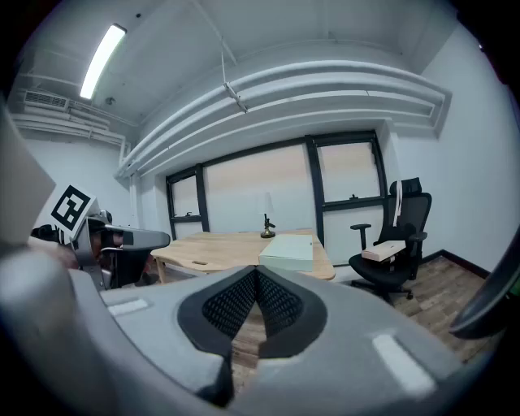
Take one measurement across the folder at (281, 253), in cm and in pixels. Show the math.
Real size ≈ 23.0 cm
Opposite edges: (261, 253), (312, 253)
Apparent size = 312 - 261 = 51 px
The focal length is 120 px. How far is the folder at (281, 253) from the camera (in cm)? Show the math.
Depth = focal length · real size / apparent size = 120 · 23.0 / 51 = 54.1 cm
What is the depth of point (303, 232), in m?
0.98
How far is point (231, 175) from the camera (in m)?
1.67
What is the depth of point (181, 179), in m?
1.98
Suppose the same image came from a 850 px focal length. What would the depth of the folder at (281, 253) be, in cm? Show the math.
Depth = focal length · real size / apparent size = 850 · 23.0 / 51 = 383.3 cm
